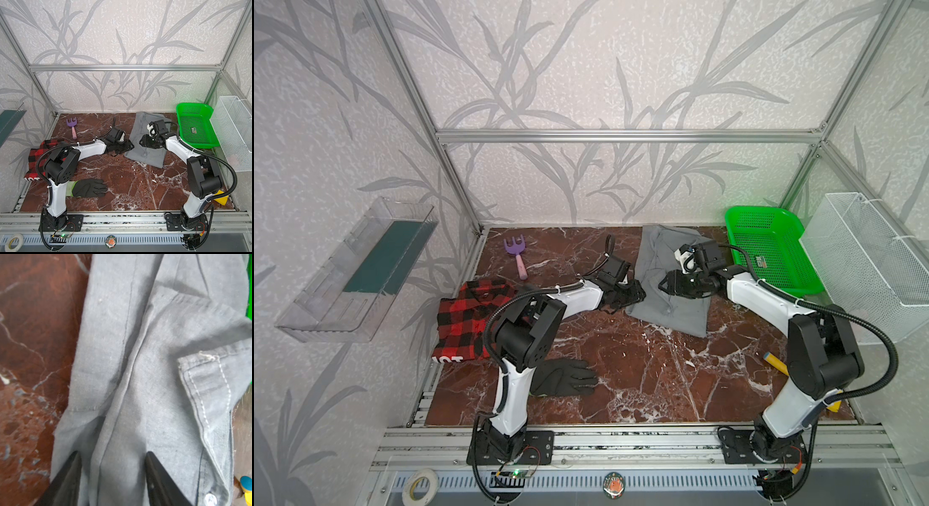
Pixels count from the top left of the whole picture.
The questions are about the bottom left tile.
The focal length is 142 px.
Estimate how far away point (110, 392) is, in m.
0.093
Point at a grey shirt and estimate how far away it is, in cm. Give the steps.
Position in the image: (153, 385)
Opposite edges: (73, 364), (237, 402)
Span in the image = sqrt((237 - 73)^2 + (402 - 364)^2) = 168 px
True span: about 10.6 cm
Distance from the camera = focal length * true span / span in the image = 142 * 10.6 / 168 = 9.0 cm
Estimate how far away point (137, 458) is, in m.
0.089
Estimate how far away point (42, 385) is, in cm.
8.4
